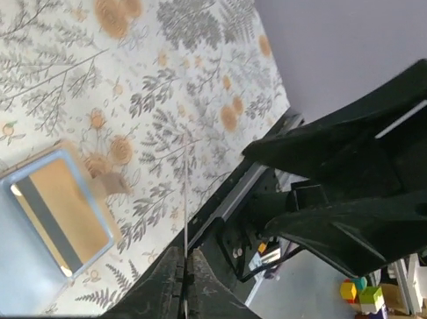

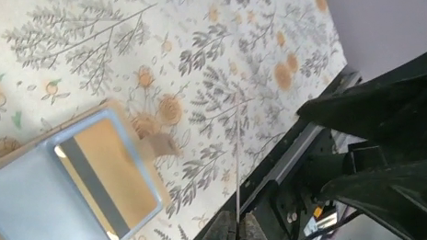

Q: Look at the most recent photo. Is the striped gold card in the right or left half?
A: left
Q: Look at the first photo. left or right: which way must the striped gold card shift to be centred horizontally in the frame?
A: right
